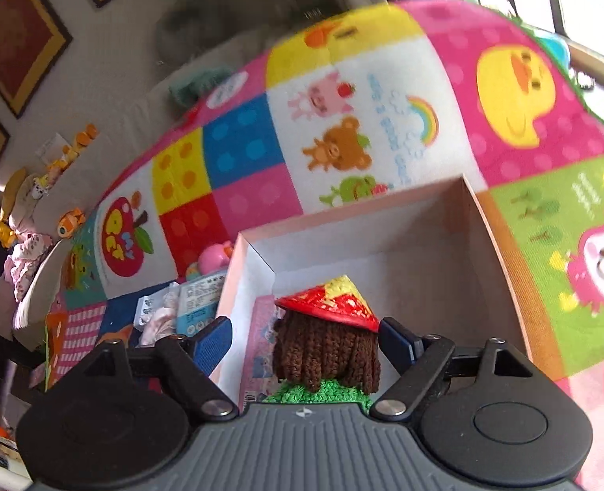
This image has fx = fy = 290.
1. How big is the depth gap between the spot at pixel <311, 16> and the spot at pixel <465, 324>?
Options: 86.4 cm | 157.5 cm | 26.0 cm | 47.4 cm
47.4 cm
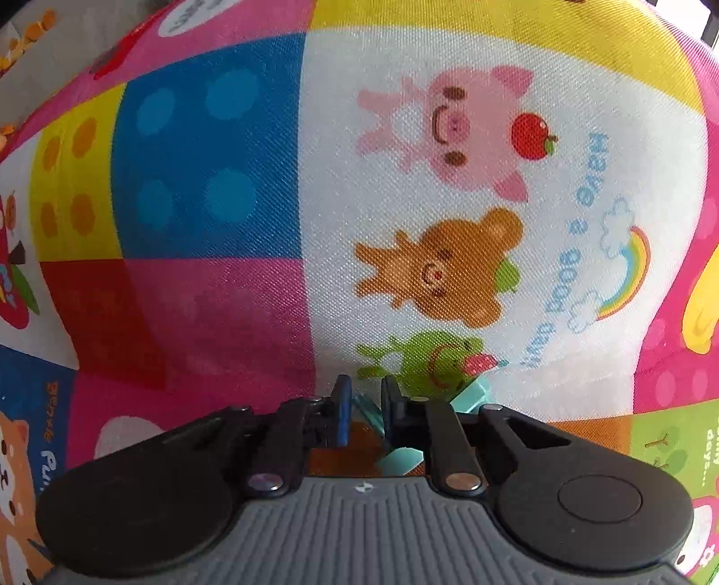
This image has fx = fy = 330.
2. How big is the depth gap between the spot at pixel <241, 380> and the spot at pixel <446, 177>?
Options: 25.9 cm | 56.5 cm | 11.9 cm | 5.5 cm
5.5 cm
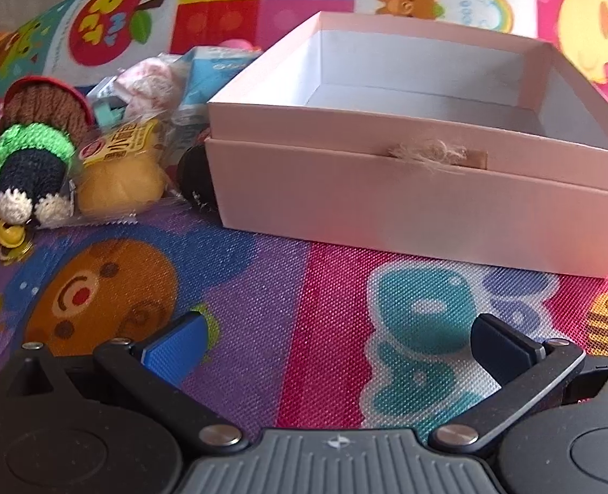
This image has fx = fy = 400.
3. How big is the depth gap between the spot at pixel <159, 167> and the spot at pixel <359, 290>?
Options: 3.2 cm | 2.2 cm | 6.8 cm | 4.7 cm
3.2 cm
